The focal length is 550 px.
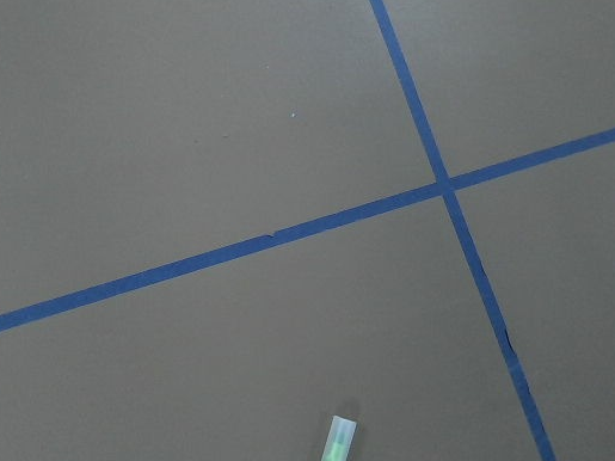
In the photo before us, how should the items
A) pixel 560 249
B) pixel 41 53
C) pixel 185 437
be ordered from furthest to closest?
1. pixel 560 249
2. pixel 41 53
3. pixel 185 437

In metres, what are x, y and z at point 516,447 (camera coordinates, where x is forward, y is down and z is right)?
(0.383, 0.149, 0.144)

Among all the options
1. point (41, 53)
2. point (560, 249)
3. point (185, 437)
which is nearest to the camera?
point (185, 437)

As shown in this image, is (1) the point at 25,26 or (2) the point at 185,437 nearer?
(2) the point at 185,437

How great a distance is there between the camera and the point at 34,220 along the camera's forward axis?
0.362m

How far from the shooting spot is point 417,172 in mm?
413

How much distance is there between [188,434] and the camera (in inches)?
13.82

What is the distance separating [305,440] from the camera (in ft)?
1.187

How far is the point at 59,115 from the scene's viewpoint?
1.243 feet

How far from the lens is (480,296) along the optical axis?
15.80 inches

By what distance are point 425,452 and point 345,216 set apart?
169 mm

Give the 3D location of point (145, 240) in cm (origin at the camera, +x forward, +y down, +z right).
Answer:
(37.1, 0.7, -11.0)

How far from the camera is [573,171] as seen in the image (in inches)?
17.09

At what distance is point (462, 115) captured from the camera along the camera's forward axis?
42.8 cm

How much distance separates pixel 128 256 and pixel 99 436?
116 millimetres

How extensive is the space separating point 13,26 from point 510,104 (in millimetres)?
370

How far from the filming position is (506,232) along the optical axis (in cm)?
41.5

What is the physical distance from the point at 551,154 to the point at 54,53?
14.74 inches

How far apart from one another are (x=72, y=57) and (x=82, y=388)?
22.8 cm

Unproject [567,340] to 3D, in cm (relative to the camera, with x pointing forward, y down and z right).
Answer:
(40.5, 8.0, 18.8)

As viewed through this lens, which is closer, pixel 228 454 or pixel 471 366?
pixel 228 454

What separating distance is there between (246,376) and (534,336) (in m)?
0.208

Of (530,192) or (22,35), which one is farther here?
(530,192)
